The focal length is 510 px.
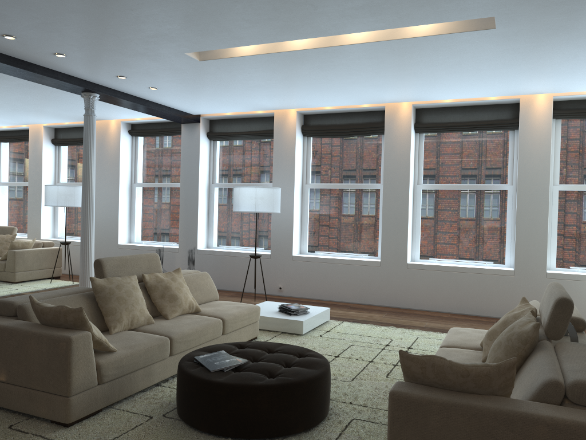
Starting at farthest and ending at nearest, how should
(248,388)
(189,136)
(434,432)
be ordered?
(189,136) → (248,388) → (434,432)

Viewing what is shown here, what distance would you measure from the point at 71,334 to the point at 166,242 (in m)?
6.47

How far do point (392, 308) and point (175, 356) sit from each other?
13.7 ft

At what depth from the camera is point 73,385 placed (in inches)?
123

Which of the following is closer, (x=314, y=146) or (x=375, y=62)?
(x=375, y=62)

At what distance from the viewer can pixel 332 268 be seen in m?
7.93

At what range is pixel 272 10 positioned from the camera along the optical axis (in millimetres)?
4074

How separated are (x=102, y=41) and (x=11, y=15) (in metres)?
0.83

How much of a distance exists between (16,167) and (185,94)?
20.4 ft

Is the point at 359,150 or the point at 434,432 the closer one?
the point at 434,432

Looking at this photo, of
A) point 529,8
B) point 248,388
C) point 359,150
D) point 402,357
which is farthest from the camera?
point 359,150

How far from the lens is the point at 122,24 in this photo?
4.49 metres

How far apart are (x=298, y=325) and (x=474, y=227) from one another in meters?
3.32

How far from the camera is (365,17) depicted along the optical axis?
4165 mm

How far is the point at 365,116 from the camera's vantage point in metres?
8.01

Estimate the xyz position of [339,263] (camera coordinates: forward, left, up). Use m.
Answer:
(7.89, -0.72, -0.67)

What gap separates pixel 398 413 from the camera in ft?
7.53

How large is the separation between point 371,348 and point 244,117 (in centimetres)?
503

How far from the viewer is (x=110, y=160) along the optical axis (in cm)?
972

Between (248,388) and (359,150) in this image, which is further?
(359,150)

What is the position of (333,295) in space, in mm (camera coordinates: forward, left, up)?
(7927, -639, -1175)

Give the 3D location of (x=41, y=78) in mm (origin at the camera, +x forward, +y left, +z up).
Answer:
(6083, 3015, 1691)

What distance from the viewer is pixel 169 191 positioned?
958 cm
